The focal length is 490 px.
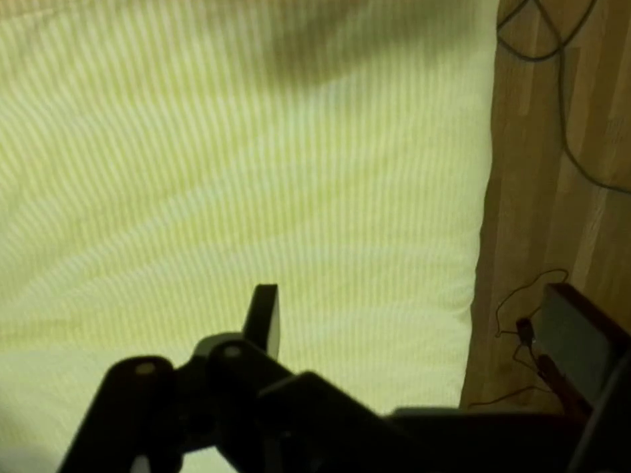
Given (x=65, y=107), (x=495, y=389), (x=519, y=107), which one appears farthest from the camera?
(x=495, y=389)

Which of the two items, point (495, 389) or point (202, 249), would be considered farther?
point (495, 389)

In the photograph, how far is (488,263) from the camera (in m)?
1.612

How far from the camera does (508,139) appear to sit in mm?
1336

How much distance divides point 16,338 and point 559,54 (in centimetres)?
127.9

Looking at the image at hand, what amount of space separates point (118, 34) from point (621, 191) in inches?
61.83

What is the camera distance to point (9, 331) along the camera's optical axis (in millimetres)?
494

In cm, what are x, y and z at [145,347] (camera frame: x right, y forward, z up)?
(-18.1, 52.4, -11.9)

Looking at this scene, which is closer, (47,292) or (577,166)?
(47,292)

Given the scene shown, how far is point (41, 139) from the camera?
0.366m

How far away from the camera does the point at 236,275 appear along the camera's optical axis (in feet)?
1.554

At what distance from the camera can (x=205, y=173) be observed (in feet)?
1.310

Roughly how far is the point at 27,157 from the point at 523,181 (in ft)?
4.411

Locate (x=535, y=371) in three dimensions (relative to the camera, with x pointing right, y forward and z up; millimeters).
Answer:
(911, 2020, -561)

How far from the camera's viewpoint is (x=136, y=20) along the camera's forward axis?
32.3cm

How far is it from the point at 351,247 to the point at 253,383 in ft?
1.203

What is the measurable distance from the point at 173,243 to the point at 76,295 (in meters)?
0.116

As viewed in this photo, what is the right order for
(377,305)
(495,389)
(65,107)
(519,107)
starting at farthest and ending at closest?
1. (495,389)
2. (519,107)
3. (377,305)
4. (65,107)

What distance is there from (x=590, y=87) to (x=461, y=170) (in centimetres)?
107.9

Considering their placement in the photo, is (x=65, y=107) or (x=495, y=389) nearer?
(x=65, y=107)

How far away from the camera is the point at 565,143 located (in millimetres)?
1365

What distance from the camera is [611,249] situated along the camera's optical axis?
64.75 inches

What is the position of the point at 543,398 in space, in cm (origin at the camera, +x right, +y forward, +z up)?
(99.5, 212.7, -71.0)
